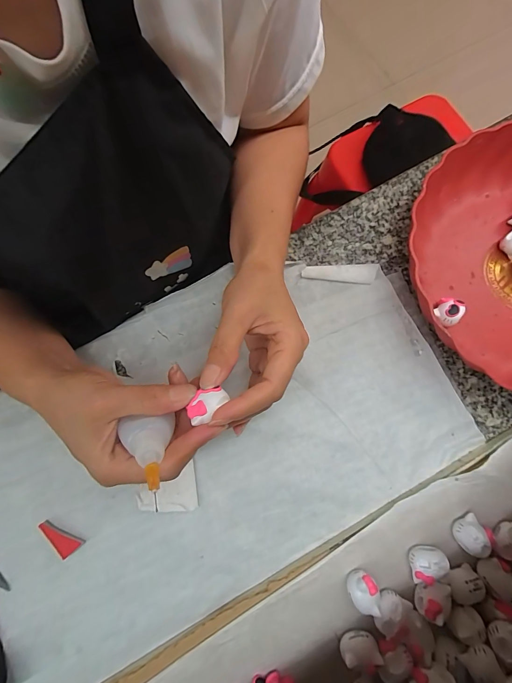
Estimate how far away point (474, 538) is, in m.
0.227
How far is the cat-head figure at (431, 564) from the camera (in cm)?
23.5
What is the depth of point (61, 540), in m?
0.253
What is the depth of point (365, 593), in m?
0.223
